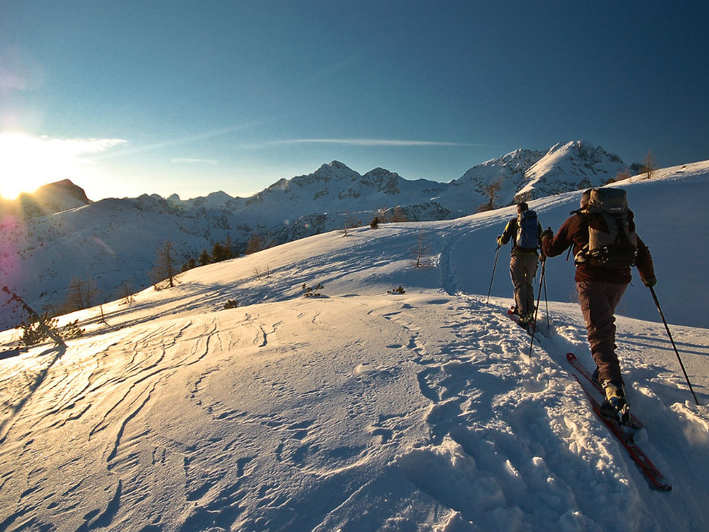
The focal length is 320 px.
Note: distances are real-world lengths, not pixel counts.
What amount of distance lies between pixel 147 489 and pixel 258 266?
51.7 feet

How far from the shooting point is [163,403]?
3500mm

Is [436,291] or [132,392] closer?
[132,392]

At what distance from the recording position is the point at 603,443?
89.0 inches

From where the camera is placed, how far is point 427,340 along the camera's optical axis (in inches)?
175

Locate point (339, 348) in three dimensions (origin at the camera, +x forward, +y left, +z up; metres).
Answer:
(4.41, 0.15, -1.12)

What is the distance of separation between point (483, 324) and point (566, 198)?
42.6 ft

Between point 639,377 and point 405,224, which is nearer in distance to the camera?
point 639,377

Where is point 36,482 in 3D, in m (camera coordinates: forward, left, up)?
(2.67, 2.29, -1.59)

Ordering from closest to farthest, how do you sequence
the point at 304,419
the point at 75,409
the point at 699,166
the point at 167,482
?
1. the point at 167,482
2. the point at 304,419
3. the point at 75,409
4. the point at 699,166

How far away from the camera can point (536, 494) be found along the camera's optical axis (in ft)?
6.47

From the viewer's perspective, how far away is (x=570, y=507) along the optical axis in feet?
6.06

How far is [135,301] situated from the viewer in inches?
723

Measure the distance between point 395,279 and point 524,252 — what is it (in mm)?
5122

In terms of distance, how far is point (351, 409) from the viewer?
9.62 feet

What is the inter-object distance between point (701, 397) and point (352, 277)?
9.55m

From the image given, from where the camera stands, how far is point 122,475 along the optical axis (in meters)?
2.55

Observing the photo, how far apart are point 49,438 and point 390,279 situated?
8455 mm

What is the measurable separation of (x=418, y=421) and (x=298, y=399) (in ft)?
3.95

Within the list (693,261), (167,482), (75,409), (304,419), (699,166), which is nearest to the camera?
(167,482)

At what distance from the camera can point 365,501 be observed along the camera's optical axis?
1.96 meters

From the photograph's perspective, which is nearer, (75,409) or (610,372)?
(610,372)

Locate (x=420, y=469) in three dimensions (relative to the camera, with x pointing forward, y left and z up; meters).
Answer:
(2.19, -0.48, -1.41)
